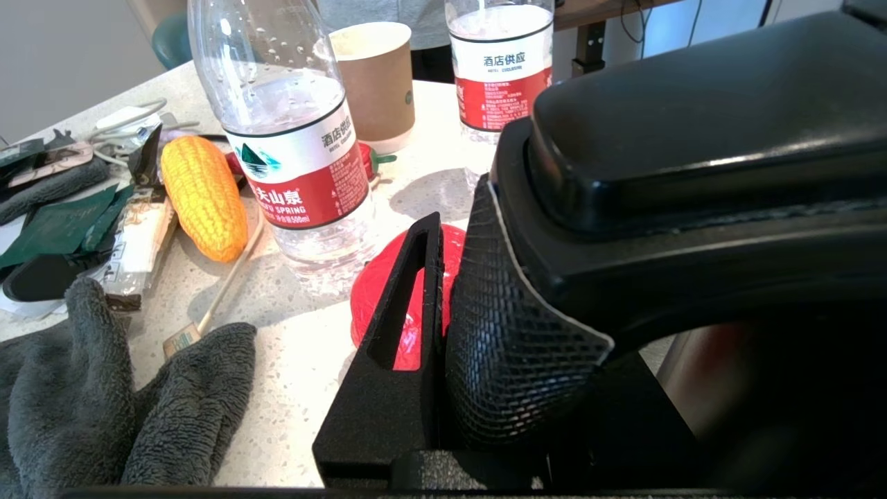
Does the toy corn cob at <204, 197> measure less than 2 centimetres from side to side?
Nope.
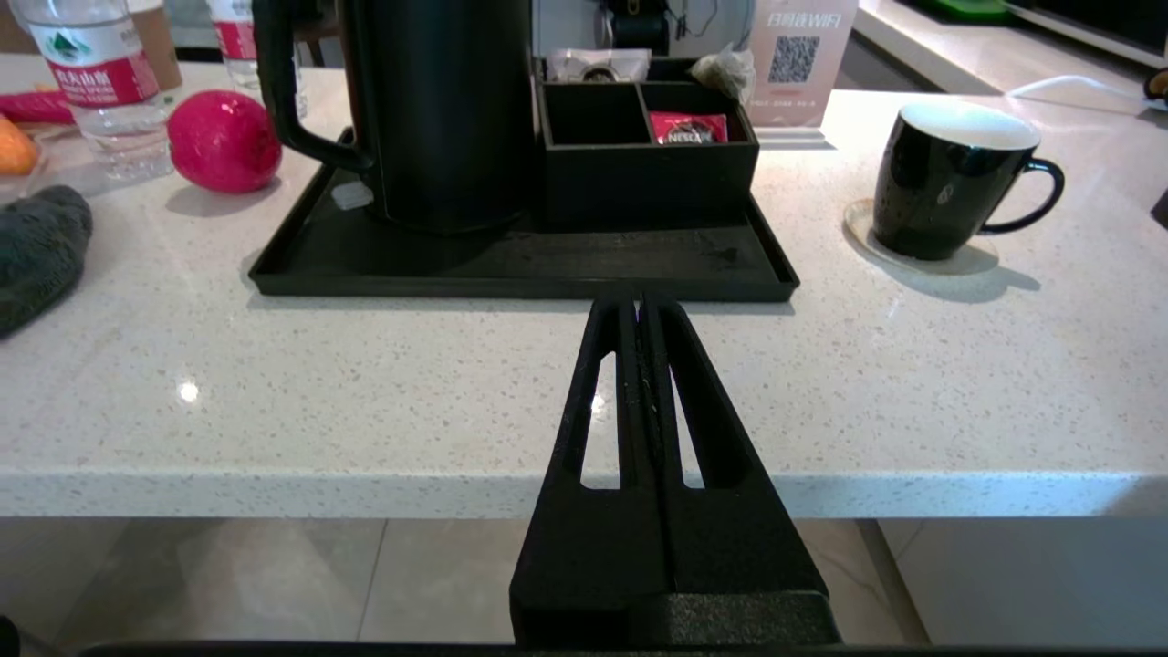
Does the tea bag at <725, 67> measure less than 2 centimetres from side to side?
Nope.
